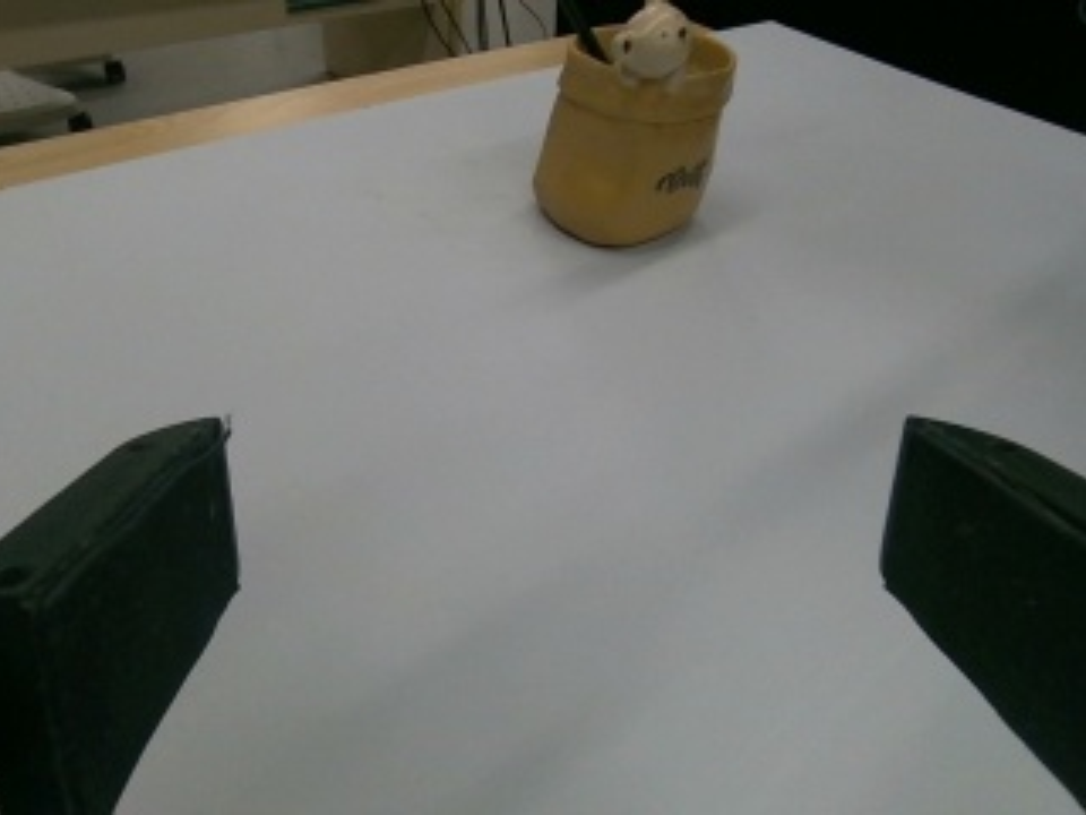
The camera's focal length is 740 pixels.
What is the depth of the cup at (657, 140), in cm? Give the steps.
Physical size ≈ 7.4 cm
Edges: (556, 114), (713, 155)
Size in pixels = √((713 − 556)² + (155 − 114)²) = 162 px
Depth = focal length × physical size / size in pixels = 740 × 7.4 / 162 = 33.8 cm
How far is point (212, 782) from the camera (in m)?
0.167
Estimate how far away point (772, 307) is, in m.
0.319
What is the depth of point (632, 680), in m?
0.191
